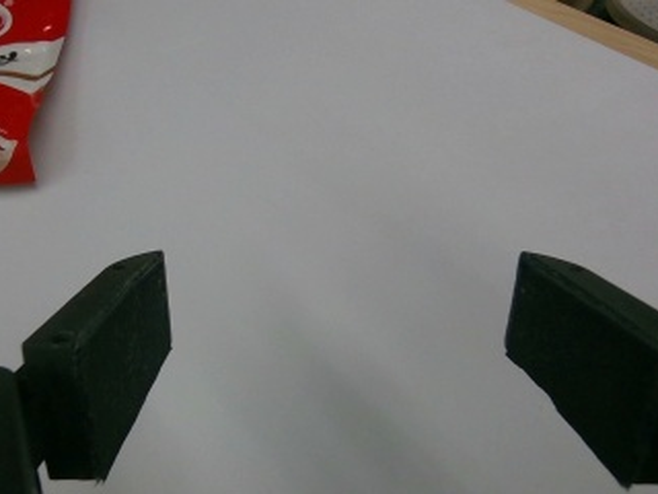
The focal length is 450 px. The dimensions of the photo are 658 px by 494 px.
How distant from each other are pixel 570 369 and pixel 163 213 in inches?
6.62

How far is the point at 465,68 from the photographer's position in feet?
0.959

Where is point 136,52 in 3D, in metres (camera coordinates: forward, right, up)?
(0.268, -0.119, 0.121)

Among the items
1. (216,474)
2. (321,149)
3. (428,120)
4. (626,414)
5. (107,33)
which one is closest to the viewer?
(626,414)

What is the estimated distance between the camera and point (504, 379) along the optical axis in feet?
0.555

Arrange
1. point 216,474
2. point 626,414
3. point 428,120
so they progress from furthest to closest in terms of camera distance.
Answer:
point 428,120 → point 216,474 → point 626,414

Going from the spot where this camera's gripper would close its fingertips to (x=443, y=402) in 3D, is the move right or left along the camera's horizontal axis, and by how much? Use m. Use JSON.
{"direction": "right", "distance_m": 0.039}

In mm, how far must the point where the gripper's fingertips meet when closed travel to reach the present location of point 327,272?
76

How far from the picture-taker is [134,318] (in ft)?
0.262

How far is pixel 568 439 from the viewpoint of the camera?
0.159 m

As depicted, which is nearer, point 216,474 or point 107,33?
point 216,474

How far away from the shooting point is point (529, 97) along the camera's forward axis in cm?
27.9

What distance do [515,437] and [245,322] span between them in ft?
0.339

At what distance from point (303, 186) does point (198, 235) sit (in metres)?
0.056

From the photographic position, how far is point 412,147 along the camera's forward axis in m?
0.241

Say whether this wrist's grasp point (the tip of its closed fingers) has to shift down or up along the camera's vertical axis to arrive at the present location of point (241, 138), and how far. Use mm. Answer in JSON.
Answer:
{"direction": "up", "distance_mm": 63}

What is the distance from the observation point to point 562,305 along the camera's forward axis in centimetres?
8.5

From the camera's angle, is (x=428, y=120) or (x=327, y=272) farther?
(x=428, y=120)

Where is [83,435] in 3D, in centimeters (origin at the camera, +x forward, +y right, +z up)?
(6.4, -3.7, -2.8)

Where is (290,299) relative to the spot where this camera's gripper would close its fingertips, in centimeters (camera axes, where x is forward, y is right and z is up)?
(6.6, -1.7, -1.5)

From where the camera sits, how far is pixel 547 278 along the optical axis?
0.290 feet

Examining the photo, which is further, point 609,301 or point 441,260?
point 441,260

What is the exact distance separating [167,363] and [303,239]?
0.076 m

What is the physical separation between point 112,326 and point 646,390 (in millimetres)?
84

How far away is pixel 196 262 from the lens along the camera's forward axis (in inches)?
7.23

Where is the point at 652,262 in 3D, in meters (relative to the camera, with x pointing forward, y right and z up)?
(0.211, 0.146, -0.007)
